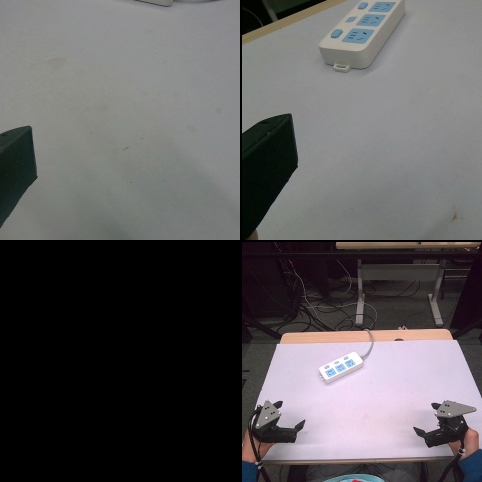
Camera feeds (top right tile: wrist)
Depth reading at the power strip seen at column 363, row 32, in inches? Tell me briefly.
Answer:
About 11.3 in.
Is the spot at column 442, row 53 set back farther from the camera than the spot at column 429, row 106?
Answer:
yes
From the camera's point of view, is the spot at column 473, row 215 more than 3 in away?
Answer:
yes
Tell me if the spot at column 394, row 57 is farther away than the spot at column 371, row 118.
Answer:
yes
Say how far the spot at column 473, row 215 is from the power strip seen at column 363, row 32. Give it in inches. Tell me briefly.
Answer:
~9.6 in
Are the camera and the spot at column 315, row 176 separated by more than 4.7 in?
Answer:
yes
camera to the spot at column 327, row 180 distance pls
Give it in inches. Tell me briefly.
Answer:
The camera is 7.5 in from the spot at column 327, row 180.
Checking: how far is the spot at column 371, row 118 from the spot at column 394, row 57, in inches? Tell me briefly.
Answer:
The distance is about 4.2 in.
